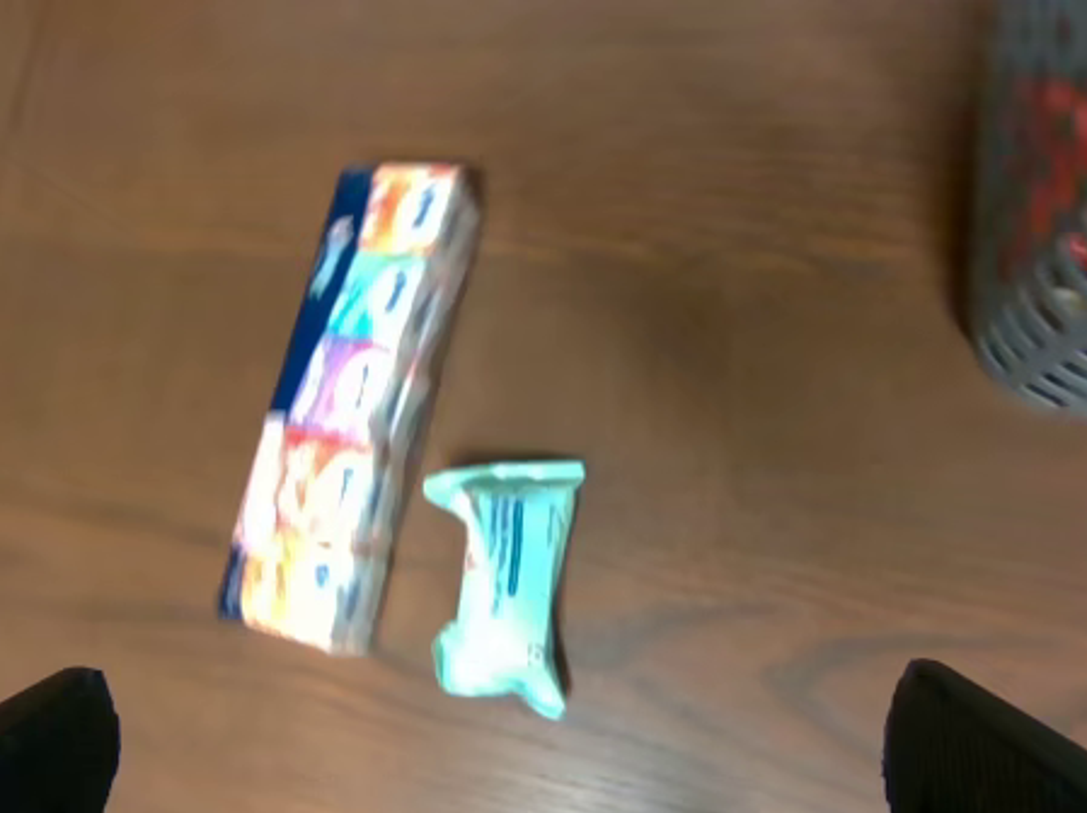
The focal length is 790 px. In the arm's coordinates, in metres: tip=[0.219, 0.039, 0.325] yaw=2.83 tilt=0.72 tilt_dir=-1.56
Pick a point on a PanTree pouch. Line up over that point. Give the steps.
PanTree pouch: pixel (507, 497)
Spot straight below the gripper: (622, 638)
Error right in the image ≈ -0.054 m
Error up in the image ≈ 0.071 m
Image right, in the arm's axes = (cos(yaw), sin(yaw)) = (cos(2.83), sin(2.83)) = (-0.952, 0.307)
Image up, in the arm's axes = (-sin(yaw), cos(yaw)) = (-0.307, -0.952)
Move = error right × image right + error up × image up = -0.054 × (-0.952, 0.307) + 0.071 × (-0.307, -0.952) = (0.030, -0.084) m
Goal = tip + move = (0.219, 0.039) + (0.030, -0.084) = (0.249, -0.045) m
Distance to move = √(0.030² + (-0.084)²) = 0.089 m
Already lined up (within 0.02 m)? 0.089 ≥ 0.02, so no
